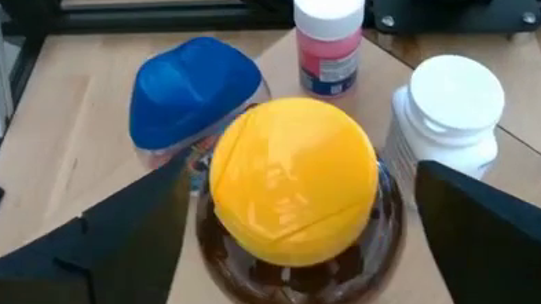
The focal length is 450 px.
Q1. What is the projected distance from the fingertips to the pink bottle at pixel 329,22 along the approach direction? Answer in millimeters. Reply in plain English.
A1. The gripper's remaining advance to be level with the pink bottle at pixel 329,22 is 145 millimeters.

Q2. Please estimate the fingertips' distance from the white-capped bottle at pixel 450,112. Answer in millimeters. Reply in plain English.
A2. The white-capped bottle at pixel 450,112 lies roughly 100 millimeters from the fingertips.

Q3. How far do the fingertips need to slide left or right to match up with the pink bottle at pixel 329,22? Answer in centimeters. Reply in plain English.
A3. The side offset from the fingertips to the pink bottle at pixel 329,22 works out to 2.4 centimeters right.

